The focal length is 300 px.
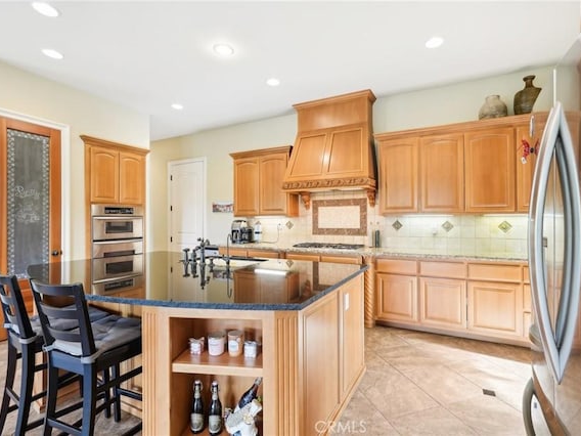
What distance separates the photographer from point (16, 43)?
3.01 m

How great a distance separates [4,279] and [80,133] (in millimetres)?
3118

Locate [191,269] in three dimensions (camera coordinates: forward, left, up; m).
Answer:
(2.13, 0.69, -0.36)

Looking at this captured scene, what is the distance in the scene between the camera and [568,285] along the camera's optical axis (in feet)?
2.47

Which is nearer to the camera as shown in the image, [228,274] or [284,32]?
[228,274]

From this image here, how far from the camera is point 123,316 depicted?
1.95 meters

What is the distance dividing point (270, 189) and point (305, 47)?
2221mm

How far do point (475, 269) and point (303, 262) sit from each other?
1.91 m

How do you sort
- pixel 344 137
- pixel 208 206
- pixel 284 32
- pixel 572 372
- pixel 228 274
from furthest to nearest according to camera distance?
pixel 208 206 → pixel 344 137 → pixel 284 32 → pixel 228 274 → pixel 572 372

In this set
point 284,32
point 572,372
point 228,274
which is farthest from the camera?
point 284,32

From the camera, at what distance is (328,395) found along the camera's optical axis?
179cm

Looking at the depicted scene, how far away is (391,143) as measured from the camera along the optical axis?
3.78 metres

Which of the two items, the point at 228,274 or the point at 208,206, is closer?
the point at 228,274

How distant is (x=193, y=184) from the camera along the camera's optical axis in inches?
239

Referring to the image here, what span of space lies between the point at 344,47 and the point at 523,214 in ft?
8.67

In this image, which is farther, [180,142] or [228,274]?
[180,142]

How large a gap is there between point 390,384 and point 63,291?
88.3 inches

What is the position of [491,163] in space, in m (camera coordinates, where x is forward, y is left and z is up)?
(3.22, -2.22, 0.60)

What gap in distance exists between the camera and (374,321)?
3584 mm

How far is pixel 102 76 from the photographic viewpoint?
3664 mm

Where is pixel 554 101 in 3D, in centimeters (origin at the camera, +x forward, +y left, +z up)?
(94, -86, 38)

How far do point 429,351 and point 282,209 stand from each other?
2.72 metres

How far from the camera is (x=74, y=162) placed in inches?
155
